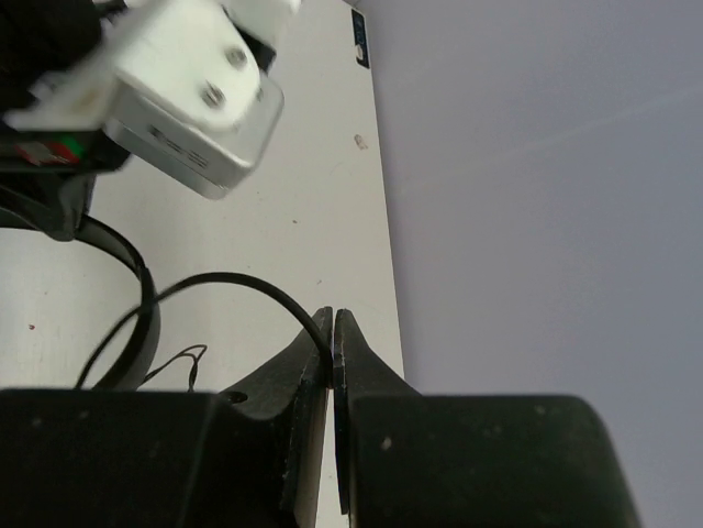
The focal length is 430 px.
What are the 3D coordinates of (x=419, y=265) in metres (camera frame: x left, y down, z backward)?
(-0.113, -0.008, -0.722)

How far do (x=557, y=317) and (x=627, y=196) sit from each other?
17.1cm

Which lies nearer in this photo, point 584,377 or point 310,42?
point 584,377

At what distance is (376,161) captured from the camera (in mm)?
758

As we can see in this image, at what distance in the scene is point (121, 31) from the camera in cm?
12.8

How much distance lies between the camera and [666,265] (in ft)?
1.588

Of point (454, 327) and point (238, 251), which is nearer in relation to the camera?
point (238, 251)

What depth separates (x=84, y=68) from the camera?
133 mm

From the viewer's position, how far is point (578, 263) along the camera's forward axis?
0.549m

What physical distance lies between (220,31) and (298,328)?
0.475 m

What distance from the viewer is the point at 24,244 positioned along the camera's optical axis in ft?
1.233

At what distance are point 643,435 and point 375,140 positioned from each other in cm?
58.4

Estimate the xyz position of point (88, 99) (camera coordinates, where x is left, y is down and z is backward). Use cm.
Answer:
(7.8, -5.1, -12.6)

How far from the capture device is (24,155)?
13.9 cm

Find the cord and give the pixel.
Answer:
[236,282]

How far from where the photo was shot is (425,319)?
70.9 centimetres

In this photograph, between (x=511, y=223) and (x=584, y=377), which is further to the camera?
(x=511, y=223)

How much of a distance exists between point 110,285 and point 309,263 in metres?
0.261
